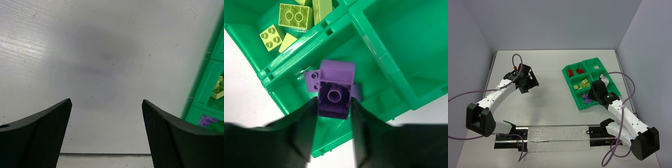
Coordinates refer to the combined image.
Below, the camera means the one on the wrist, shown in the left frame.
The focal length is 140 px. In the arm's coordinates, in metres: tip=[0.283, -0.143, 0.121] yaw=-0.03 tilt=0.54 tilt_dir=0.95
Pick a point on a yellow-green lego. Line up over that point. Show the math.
Yellow-green lego: at (218, 91)
Spot straight below the gripper: (89, 69)
Offset right in the image ~ 0.324 m
Offset up in the image ~ -0.082 m
Image right, in the arm's axes = (cos(yaw), sin(yaw)) = (cos(-0.03), sin(-0.03)) = (1.000, -0.030)
Image up, in the arm's axes = (-sin(yaw), cos(yaw)) = (0.030, 1.000)
Move = offset right * image right + offset up * image up = 0.324 * (1.000, -0.030) + (-0.082) * (0.030, 1.000) = (0.322, -0.092) m
New position = tip + move = (0.283, -0.143) + (0.322, -0.092) = (0.605, -0.235) m
Distance to move = sqrt(0.322**2 + (-0.092)**2) = 0.335 m
Lined up to begin with (within 0.02 m)? 0.335 >= 0.02, so no
